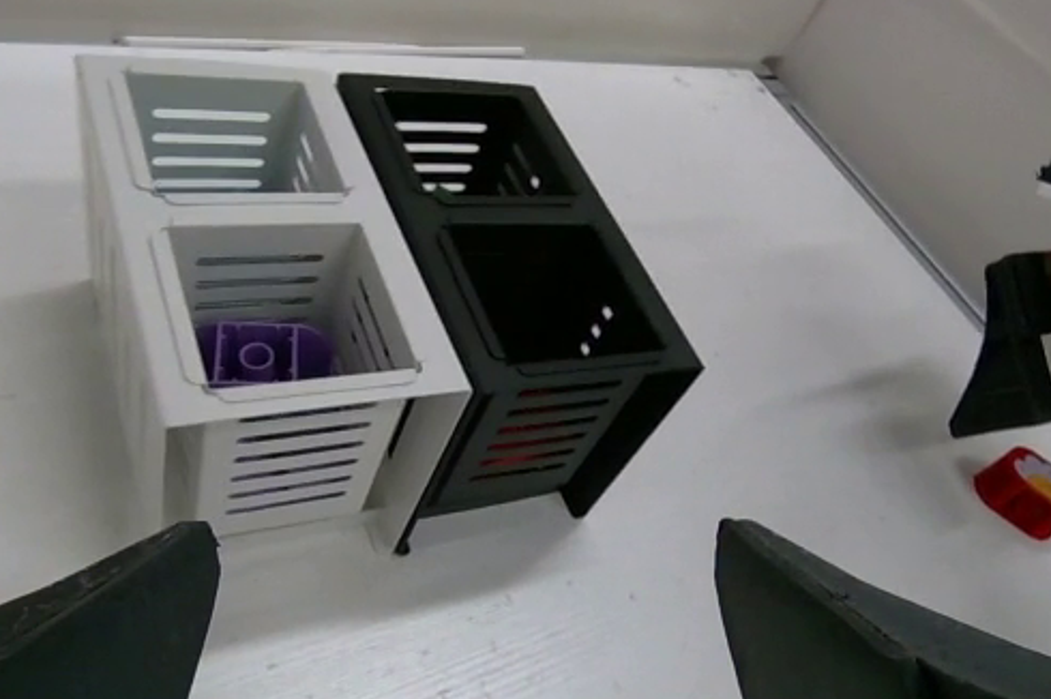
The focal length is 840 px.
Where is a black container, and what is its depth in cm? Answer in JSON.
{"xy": [569, 408], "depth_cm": 35.6}
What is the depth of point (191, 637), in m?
0.141
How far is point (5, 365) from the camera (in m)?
0.393
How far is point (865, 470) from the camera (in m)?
0.544
